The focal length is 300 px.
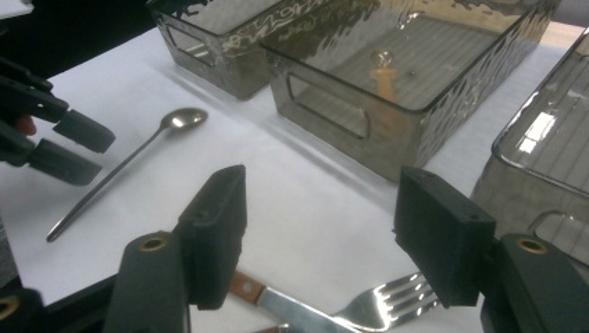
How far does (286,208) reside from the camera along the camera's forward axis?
23.6 centimetres

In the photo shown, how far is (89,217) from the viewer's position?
257 millimetres

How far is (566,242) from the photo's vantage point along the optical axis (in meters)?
0.152

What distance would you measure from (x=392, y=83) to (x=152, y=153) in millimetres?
248

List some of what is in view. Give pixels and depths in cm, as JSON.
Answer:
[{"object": "fork", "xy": [389, 300], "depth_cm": 18.3}]

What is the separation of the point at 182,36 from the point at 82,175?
194 millimetres

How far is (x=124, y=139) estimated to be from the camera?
317 mm

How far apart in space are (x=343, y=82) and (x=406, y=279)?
13.3cm

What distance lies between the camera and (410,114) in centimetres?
17.7

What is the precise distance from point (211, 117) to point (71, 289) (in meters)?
0.190

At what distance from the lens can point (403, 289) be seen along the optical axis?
0.609 feet

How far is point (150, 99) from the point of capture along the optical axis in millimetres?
356

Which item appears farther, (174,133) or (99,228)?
(174,133)

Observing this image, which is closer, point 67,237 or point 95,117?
point 67,237

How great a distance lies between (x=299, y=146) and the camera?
27.6 centimetres

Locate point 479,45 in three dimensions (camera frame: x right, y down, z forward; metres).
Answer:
(0.207, -0.136, 0.333)

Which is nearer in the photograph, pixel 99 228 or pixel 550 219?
pixel 550 219

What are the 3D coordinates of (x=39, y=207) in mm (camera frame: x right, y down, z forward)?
(-231, 37, 272)
